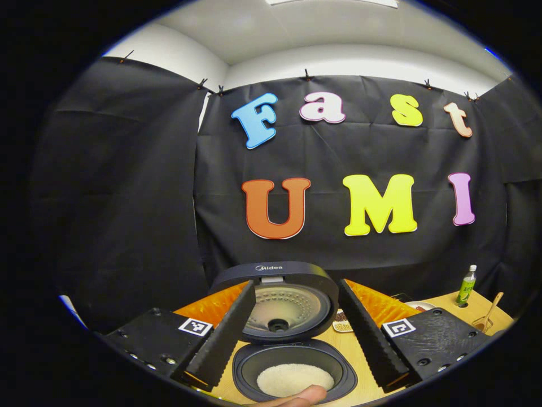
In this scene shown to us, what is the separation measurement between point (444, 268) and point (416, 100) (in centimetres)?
106.9

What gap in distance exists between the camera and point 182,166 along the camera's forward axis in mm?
835

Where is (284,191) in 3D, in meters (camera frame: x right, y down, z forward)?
(0.061, -0.059, 0.808)

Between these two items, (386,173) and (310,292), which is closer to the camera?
(310,292)

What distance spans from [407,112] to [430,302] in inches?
43.02

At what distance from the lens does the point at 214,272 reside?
892 millimetres

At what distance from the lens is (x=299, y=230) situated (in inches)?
30.36

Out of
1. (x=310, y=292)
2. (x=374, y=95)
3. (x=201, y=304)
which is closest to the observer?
(x=201, y=304)

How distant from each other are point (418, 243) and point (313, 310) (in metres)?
0.662

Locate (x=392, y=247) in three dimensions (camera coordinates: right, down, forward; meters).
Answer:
(0.518, 0.222, 0.633)

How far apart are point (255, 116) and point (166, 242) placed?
84.7cm

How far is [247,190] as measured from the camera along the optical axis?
33.87 inches

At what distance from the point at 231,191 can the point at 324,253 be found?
1.792 ft

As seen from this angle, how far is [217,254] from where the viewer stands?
89.7 cm

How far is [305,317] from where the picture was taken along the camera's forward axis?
271 millimetres

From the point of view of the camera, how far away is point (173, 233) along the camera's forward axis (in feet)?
2.529

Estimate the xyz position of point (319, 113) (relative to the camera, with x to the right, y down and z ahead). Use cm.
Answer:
(22.3, -51.2, 77.6)

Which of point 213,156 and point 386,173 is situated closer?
point 386,173

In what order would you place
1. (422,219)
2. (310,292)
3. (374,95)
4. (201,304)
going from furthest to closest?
(374,95)
(422,219)
(310,292)
(201,304)

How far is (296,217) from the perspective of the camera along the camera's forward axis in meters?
0.781

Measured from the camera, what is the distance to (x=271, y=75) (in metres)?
0.903

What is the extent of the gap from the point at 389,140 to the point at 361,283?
78.0cm

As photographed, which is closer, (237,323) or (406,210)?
(237,323)
